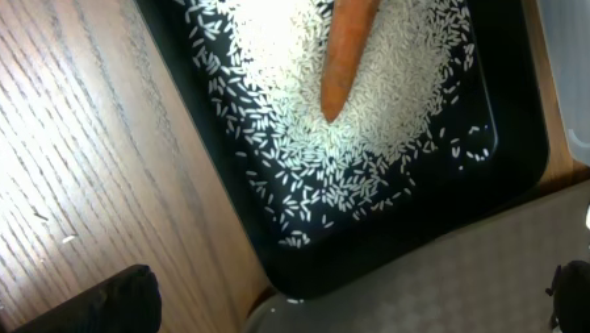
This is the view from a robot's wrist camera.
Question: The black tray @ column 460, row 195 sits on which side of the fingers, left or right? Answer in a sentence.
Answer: Relative to my fingers, the black tray is on my right.

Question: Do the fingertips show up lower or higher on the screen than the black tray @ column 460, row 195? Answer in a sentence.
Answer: The fingertips are lower in the frame.

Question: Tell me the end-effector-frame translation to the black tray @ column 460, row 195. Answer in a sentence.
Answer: Go 7.3 cm to the right, 9.4 cm down and 17.5 cm forward.

